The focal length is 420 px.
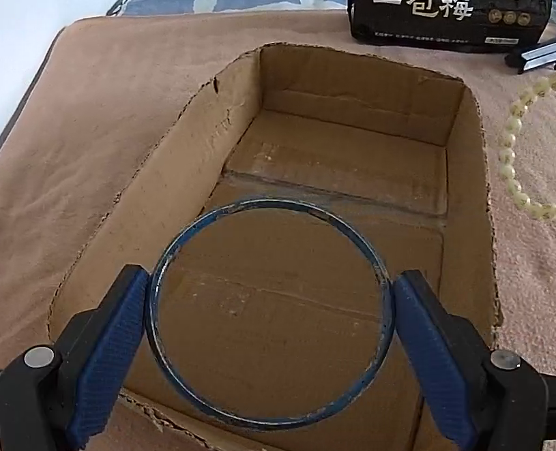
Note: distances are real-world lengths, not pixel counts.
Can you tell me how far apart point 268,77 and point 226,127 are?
63mm

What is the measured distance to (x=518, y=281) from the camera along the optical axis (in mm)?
234

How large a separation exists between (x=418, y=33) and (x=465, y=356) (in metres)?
0.417

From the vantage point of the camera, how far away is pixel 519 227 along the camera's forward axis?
0.259 meters

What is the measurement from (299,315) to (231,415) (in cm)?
11.8

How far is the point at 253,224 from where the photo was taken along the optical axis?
26.0 cm

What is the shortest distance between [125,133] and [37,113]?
0.108 meters

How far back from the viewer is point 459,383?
0.075 metres

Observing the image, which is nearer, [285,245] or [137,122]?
[285,245]

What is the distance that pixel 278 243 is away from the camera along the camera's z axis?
25.1 cm

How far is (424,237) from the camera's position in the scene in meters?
0.251

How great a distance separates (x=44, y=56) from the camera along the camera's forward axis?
0.397m

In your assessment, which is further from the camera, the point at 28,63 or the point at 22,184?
the point at 28,63

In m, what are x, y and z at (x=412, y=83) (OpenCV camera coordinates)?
(0.098, -0.100, 0.281)

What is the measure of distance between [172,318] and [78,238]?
0.308 feet

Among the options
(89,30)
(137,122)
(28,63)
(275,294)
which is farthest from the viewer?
(89,30)

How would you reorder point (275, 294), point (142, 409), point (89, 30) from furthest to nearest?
point (89, 30), point (275, 294), point (142, 409)

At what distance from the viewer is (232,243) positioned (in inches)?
9.89

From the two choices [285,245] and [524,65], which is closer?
[285,245]

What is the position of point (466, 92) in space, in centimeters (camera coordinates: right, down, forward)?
(13.2, -8.8, 26.0)

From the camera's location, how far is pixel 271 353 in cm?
20.7

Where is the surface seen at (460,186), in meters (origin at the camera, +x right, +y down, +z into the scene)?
(0.115, -0.022, 0.246)

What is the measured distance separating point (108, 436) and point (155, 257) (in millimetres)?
104
